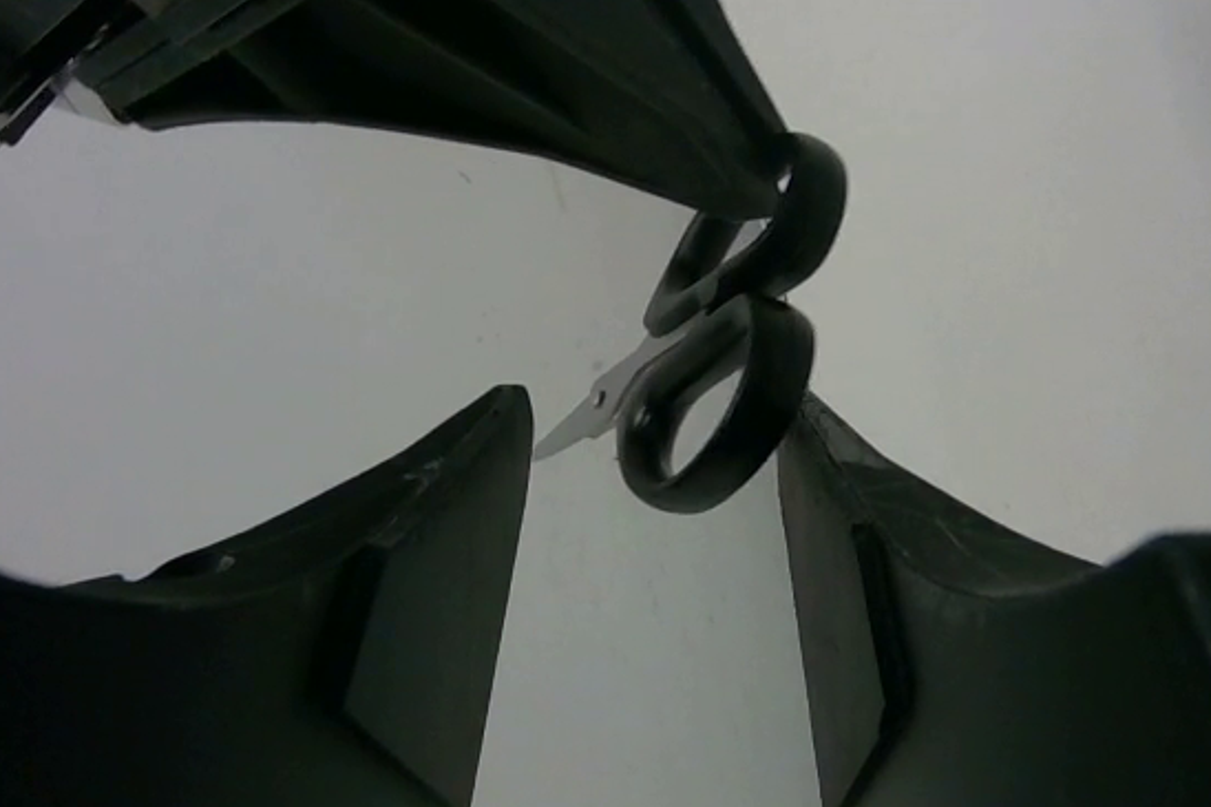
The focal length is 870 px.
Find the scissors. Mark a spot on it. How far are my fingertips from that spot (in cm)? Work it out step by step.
Where the fingertips would meet: at (650, 409), depth ≈ 14.9 cm
Scissors: at (719, 319), depth ≈ 13.3 cm
Ahead = object depth - fingertip depth = 13.3 - 14.9 = -1.6 cm
Right of the fingertips ≈ 1.1 cm
Down from the fingertips ≈ -1.6 cm
Straight-line distance = √(ahead² + right² + down²) = √((-1.6)² + 1.1² + (-1.6)²) = 2.5 cm
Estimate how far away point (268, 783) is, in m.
0.063
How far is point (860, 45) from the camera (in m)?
0.502
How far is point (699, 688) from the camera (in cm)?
61.7
